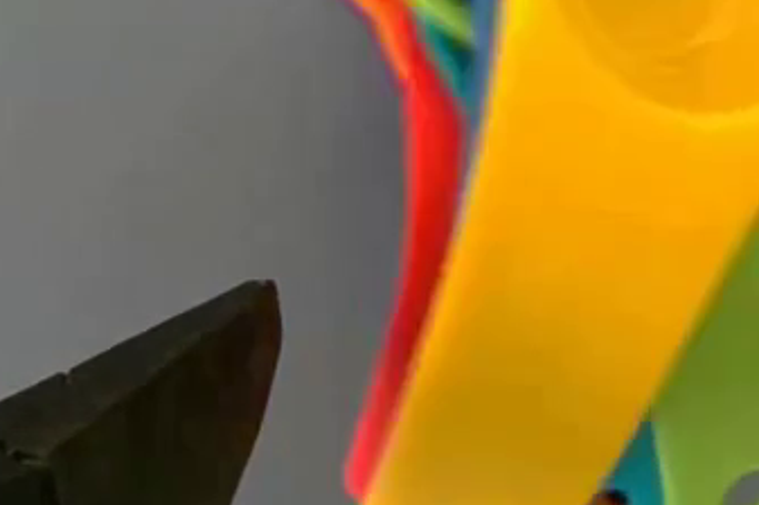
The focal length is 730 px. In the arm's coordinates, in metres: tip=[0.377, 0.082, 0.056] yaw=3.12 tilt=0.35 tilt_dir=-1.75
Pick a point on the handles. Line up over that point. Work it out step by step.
Handles: at (494, 447)
Going straight down, the gripper lands at: (544, 311)
Gap right in the image ≈ -0.008 m
Gap up in the image ≈ -0.021 m
Image right, in the arm's axes = (cos(yaw), sin(yaw)) = (cos(3.12), sin(3.12)) = (-1.000, 0.022)
Image up, in the arm's axes = (-sin(yaw), cos(yaw)) = (-0.022, -1.000)
Move = gap right × image right + gap up × image up = -0.008 × (-1.000, 0.022) + (-0.021) × (-0.022, -1.000) = (0.008, 0.021) m
Goal = tip + move = (0.377, 0.082) + (0.008, 0.021) = (0.385, 0.103) m
Distance to move = √(0.008² + 0.021²) = 0.022 m
Lined up before the move (within 0.02 m)? 0.022 ≥ 0.02, so no
